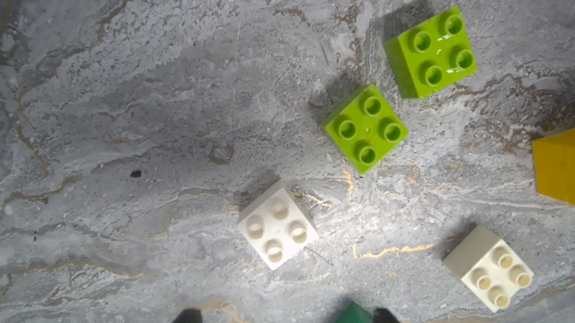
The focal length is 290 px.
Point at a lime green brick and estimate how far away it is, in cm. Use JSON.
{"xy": [430, 56], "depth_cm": 13.9}
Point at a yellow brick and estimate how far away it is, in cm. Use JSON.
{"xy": [569, 154], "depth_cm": 14.8}
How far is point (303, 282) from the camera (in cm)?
18.0
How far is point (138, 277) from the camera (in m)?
0.174
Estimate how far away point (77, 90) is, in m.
0.154
